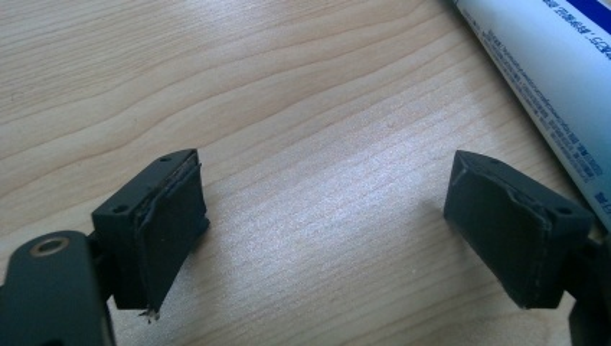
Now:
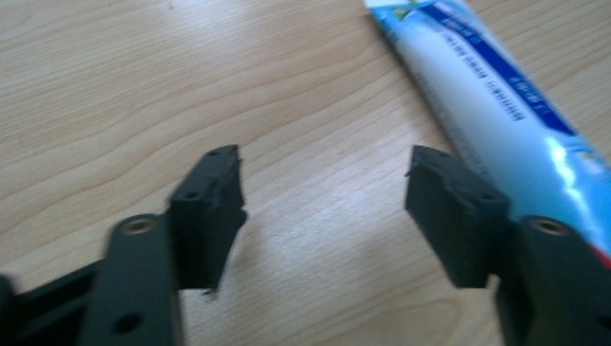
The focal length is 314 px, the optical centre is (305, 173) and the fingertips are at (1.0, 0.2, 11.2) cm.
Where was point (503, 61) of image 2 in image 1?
[607, 12]
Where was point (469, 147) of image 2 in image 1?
[557, 123]
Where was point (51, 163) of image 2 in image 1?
[46, 126]
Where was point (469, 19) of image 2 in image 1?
out of view
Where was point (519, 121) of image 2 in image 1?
out of view
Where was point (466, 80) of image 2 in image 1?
[560, 36]
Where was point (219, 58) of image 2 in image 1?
[246, 12]
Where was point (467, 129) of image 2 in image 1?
[556, 99]
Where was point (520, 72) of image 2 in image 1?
out of view
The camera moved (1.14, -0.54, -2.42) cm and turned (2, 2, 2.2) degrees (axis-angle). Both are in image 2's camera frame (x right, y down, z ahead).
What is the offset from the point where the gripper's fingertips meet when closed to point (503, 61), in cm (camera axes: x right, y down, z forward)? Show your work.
In image 1: (607, 12)
Lens distortion: small
Without the rotation = (607, 12) rotated by (-2, -2, -2.2) degrees = (576, 20)
Disparity in x = 576 - 503 = 73 px
Pixels from centre = 576 - 305 = 271 px
Depth = (focal length × move right - pixels from centre × move ahead) / disparity = (314 × 1.14 - 271 × (-2.42)) / 73 = (357.96 - (-655.82)) / 73 = 1013.78 / 73 = 13.9 cm
Right of the camera = (x - centre x) × depth / focal length = (503 - 305) × 13.9 / 314 = 8.8 cm
Down from the camera = (y - centre y) × depth / focal length = (61 - 173) × 13.9 / 314 = -5.0 cm
From the fingertips = (right, down, depth) - fingertips = (8.8, -5.0, 13.9) - (1.0, 0.2, 11.2) = (7.8, -5.2, 2.7) cm
Between the fingers? no
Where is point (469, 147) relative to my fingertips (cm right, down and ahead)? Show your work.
In image 1: (557, 123)
Lens distortion: small
Without the rotation = (557, 123) rotated by (-2, -2, -2.2) degrees = (536, 126)
Disparity in x = 536 - 469 = 67 px
Pixels from centre = 536 - 305 = 231 px
Depth = (focal length × move right - pixels from centre × move ahead) / disparity = (314 × 1.14 - 231 × (-2.42)) / 67 = (357.96 - (-559.02)) / 67 = 916.98 / 67 = 13.7 cm
Right of the camera = (x - centre x) × depth / focal length = (469 - 305) × 13.7 / 314 = 7.2 cm
Down from the camera = (y - centre y) × depth / focal length = (147 - 173) × 13.7 / 314 = -1.1 cm
From the fingertips = (right, down, depth) - fingertips = (7.2, -1.1, 13.7) - (1.0, 0.2, 11.2) = (6.2, -1.3, 2.5) cm
Between the fingers? no
